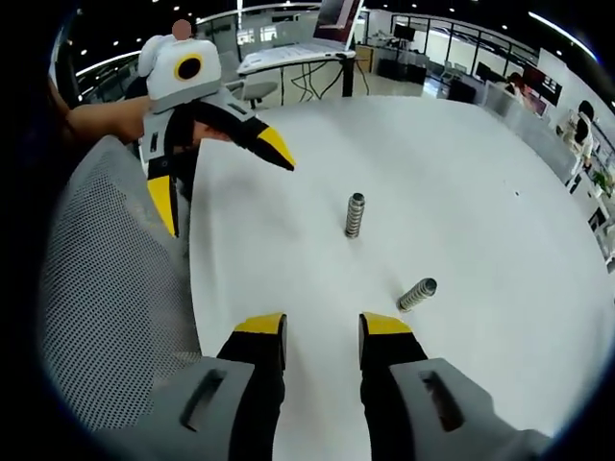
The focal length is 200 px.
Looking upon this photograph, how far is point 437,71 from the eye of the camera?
3.36m

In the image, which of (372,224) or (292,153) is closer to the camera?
(372,224)

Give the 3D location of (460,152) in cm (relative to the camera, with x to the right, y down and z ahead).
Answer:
(32.1, -16.3, 34.6)

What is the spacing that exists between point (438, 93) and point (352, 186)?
16.259ft

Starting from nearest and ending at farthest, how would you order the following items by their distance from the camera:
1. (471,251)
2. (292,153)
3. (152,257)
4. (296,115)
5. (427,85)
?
(152,257) < (471,251) < (292,153) < (296,115) < (427,85)

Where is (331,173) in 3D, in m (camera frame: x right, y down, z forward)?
(0.023, -0.077, 0.293)

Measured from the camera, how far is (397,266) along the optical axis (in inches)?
7.89

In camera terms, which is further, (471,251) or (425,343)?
(471,251)

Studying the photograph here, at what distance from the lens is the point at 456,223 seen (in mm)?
232

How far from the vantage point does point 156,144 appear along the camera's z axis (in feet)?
0.43

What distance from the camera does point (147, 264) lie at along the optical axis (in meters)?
0.17

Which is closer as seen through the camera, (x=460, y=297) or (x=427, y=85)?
(x=460, y=297)

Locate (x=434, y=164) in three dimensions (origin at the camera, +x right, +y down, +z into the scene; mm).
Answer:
(214, -110, 311)

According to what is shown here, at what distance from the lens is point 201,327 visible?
0.16 metres

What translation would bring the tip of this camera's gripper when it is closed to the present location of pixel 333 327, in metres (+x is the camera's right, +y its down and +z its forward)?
(0.012, 0.029, 0.042)

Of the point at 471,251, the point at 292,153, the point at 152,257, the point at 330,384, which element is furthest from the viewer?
the point at 292,153

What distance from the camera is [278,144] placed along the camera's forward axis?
0.18 m

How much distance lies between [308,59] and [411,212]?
1.249 ft

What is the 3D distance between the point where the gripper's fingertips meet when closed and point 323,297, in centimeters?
6.0

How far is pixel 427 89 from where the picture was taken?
3.35 m

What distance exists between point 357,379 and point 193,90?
31.4 centimetres

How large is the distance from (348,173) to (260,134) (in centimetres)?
15.1

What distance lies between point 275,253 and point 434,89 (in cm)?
538.8

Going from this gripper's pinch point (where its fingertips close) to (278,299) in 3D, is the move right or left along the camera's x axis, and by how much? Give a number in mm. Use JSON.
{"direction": "left", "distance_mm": 40}

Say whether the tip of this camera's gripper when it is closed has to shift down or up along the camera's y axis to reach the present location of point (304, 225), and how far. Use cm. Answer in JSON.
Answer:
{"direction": "up", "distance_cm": 6.3}

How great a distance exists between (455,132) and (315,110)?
0.38 meters

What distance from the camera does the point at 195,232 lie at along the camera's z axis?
23.4 cm
